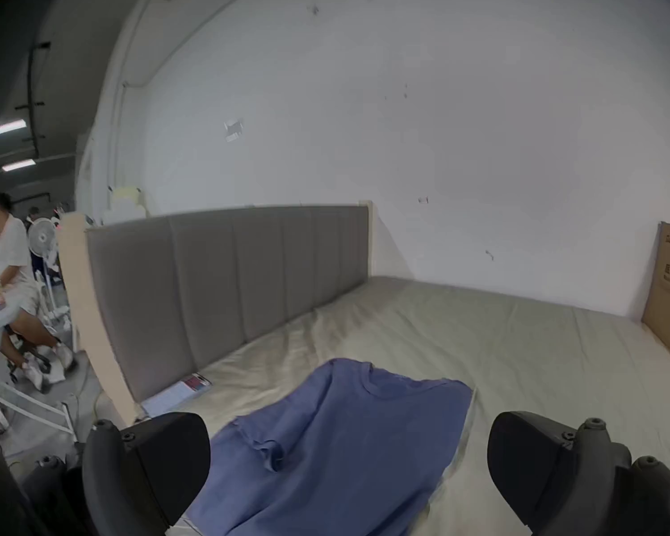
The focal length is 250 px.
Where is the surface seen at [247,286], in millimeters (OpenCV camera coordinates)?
(-221, 44, 614)

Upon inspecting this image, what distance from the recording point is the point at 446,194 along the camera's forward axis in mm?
1057

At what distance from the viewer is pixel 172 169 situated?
7.587 feet

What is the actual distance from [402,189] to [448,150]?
29.1 cm

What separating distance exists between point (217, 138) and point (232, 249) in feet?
5.833

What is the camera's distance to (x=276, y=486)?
23.6 cm

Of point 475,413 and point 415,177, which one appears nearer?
point 475,413

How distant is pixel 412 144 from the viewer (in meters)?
1.083

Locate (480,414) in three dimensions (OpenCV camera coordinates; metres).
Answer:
(0.257, 0.256, 0.348)

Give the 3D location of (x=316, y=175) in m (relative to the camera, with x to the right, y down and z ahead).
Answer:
(-0.106, -0.528, 1.386)

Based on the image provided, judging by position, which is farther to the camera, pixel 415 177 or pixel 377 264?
pixel 377 264

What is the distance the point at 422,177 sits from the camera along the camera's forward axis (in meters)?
1.096

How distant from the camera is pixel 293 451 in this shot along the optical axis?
0.964ft

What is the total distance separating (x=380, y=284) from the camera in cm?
113.7

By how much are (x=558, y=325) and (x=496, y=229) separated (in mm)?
496

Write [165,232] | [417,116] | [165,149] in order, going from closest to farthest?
[165,232]
[417,116]
[165,149]

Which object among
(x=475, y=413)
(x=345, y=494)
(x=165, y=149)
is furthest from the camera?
(x=165, y=149)

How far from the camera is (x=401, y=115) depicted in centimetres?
107.4

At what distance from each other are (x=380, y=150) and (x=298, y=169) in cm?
51.8

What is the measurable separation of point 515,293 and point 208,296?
1.185 m

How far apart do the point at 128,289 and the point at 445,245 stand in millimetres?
1166

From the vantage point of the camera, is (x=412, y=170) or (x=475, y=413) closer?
(x=475, y=413)

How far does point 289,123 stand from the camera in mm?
1412
